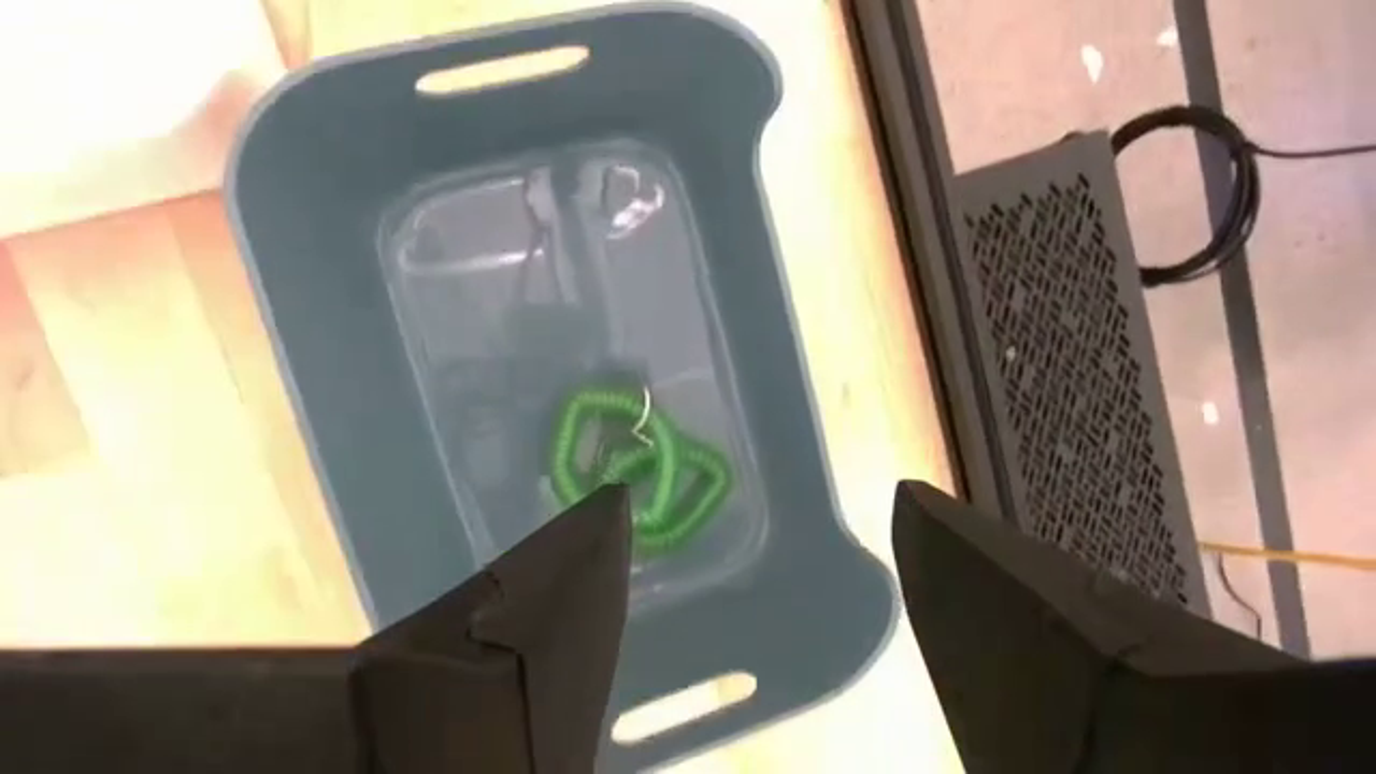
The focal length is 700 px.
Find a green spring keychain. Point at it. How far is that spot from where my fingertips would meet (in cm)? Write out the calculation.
Where the fingertips would meet: pixel (757, 508), depth: about 10.9 cm
Green spring keychain: pixel (667, 461), depth: about 25.6 cm
Forward = object depth - fingertip depth = 25.6 - 10.9 = 14.7 cm
Right of the fingertips: about -1.9 cm
Down from the fingertips: about 0.8 cm
Distance = sqrt(forward^2 + right^2 + down^2) = sqrt(14.7^2 + (-1.9)^2 + 0.8^2) = 14.8 cm
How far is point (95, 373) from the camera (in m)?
0.22
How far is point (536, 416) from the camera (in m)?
0.25
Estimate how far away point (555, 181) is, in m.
0.25
